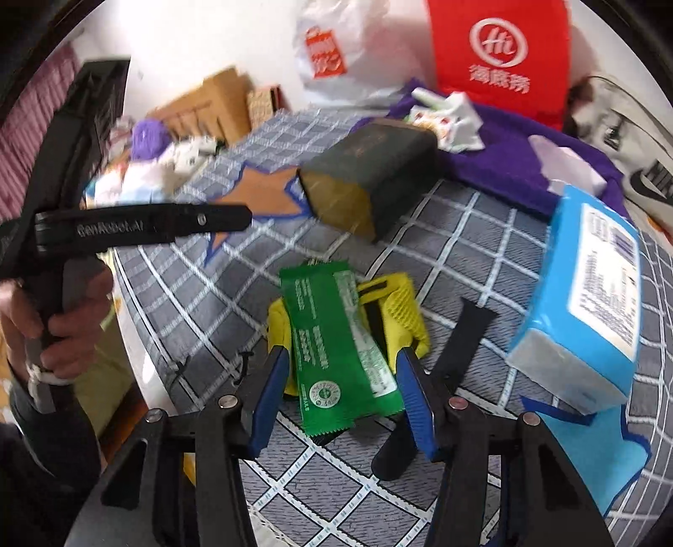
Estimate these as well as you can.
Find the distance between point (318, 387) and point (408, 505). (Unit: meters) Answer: It comes to 0.094 meters.
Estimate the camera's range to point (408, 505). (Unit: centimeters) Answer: I'd estimate 10.9 centimeters.
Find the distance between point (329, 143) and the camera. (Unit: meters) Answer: Roughly 0.337 meters.
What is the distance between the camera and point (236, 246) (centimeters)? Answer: Around 24.8 centimeters.
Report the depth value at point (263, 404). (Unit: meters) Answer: Estimated at 0.074 meters.
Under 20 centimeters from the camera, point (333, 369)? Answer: yes
